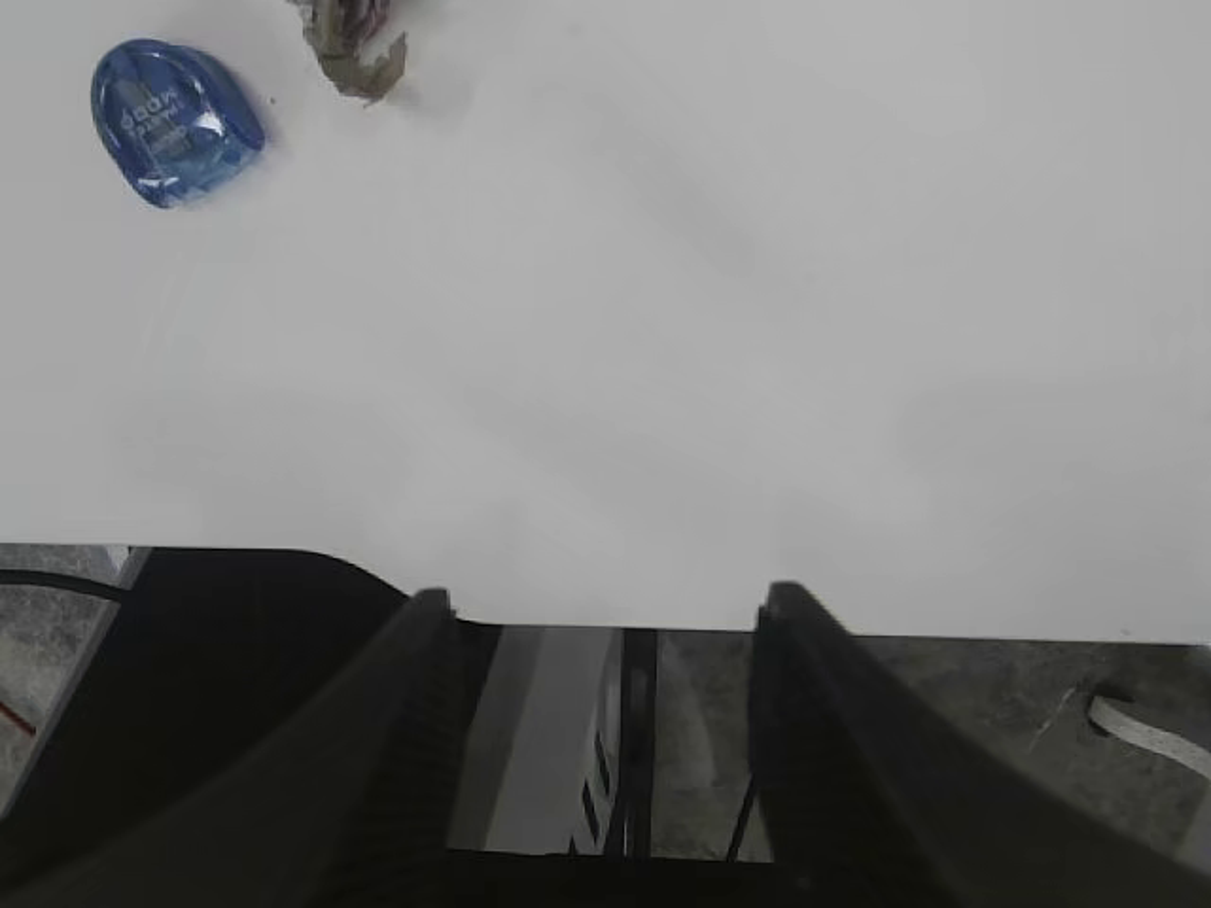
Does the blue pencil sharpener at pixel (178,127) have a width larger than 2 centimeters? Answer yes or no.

yes

